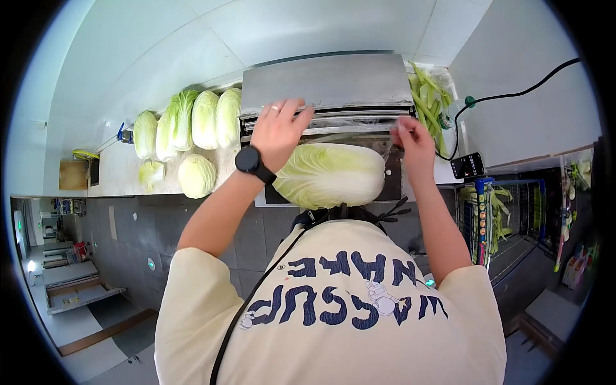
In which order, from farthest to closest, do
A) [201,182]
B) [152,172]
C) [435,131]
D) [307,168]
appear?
1. [152,172]
2. [201,182]
3. [435,131]
4. [307,168]

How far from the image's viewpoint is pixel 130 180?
0.90 metres

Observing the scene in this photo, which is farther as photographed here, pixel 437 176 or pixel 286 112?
pixel 437 176

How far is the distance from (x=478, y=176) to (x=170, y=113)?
3.577 feet

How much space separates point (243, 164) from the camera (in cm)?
31.4

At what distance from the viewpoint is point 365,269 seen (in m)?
0.26

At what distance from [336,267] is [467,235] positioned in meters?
0.91

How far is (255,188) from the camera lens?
338mm

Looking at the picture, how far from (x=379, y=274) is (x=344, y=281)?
0.06 m

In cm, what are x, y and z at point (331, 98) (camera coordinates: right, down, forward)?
(6.5, -23.5, 48.5)

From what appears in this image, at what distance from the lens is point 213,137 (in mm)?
653

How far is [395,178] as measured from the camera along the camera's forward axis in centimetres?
50.6

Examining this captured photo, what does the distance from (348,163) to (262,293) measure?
28.8cm

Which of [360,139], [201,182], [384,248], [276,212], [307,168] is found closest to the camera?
[384,248]

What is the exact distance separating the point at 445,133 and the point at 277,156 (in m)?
0.62

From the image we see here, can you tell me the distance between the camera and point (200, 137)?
2.134ft

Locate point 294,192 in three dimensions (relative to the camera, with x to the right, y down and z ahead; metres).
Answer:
(-0.026, 0.010, 0.434)

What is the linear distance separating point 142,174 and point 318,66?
108.7 centimetres

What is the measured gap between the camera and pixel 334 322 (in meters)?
0.17

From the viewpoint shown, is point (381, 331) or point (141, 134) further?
point (141, 134)

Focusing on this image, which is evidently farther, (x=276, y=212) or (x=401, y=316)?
(x=276, y=212)

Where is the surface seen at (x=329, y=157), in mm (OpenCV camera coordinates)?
(46, -60, 387)

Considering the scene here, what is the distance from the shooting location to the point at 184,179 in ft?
2.18
